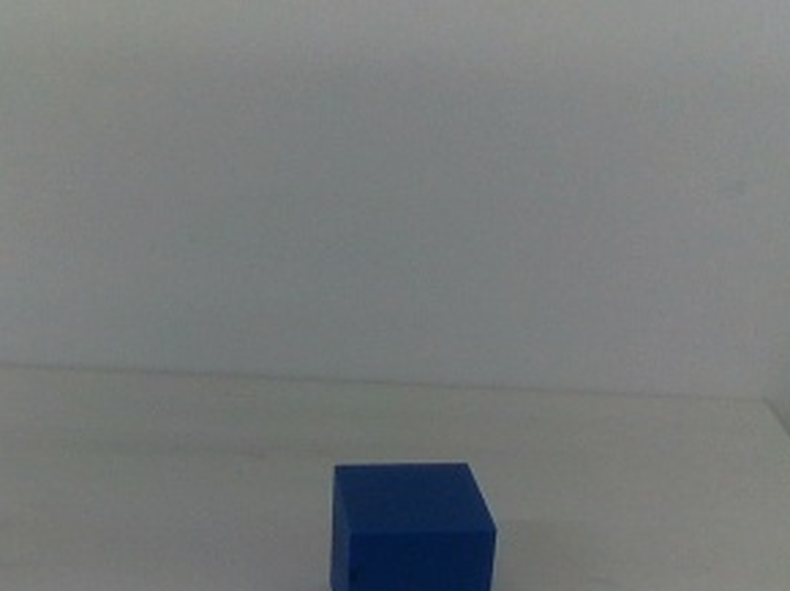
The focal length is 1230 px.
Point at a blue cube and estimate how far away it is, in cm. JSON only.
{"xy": [415, 532], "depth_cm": 40.9}
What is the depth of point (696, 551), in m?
0.508
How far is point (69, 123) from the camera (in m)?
0.621
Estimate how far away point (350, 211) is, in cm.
62.9
